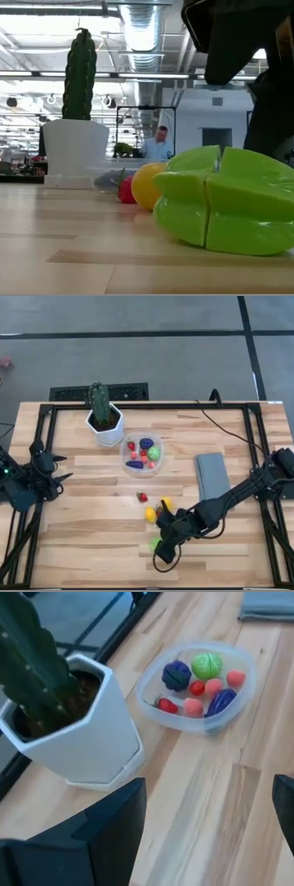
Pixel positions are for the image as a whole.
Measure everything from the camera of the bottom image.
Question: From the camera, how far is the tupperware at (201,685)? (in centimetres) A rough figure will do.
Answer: 42 centimetres.

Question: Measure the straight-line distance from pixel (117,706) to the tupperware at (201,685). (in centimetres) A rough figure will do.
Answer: 16 centimetres.

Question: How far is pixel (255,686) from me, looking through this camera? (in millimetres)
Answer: 417 millimetres.

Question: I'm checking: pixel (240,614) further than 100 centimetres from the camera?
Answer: Nope.

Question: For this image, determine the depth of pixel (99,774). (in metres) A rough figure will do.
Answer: 0.36 metres.

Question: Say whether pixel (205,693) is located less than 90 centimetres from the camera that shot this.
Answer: Yep.

